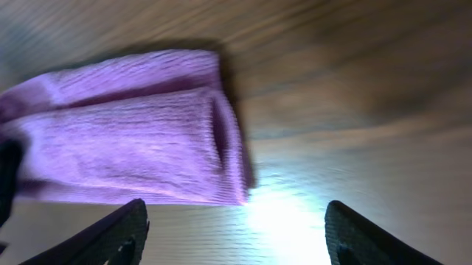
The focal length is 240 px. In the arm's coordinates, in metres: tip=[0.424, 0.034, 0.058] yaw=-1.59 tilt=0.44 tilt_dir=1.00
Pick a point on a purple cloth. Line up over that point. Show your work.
Purple cloth: at (122, 122)
Where the gripper would land: (272, 164)
Error right in the picture: about -0.095 m
Error up in the picture: about 0.026 m
Picture right, in the arm's axes = (cos(yaw), sin(yaw)) = (cos(-1.59), sin(-1.59)) = (-0.019, -1.000)
Picture up, in the arm's axes = (-sin(yaw), cos(yaw)) = (1.000, -0.019)
Move = error right * picture right + error up * picture up = -0.095 * (-0.019, -1.000) + 0.026 * (1.000, -0.019) = (0.028, 0.095) m
New position = tip + move = (0.424, 0.034) + (0.028, 0.095) = (0.452, 0.129) m
Distance to move = sqrt(0.028^2 + 0.095^2) = 0.099 m
Lined up before the move (within 0.02 m)? 0.099 >= 0.02, so no
